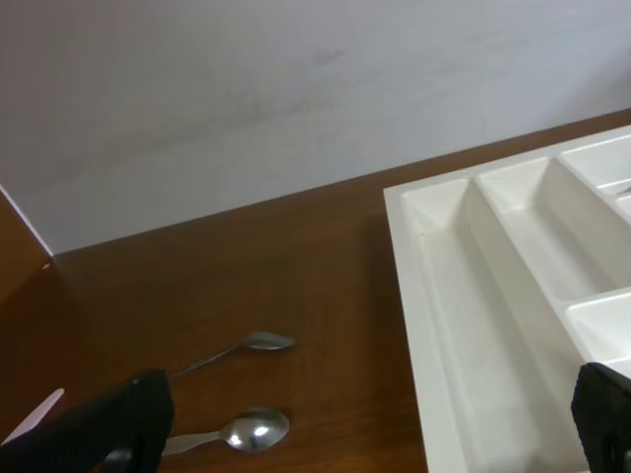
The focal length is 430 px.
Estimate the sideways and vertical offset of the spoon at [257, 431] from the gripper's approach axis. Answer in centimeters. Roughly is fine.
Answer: Left by 8 cm; down by 17 cm
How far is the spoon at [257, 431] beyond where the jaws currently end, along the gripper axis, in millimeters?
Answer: 127 mm
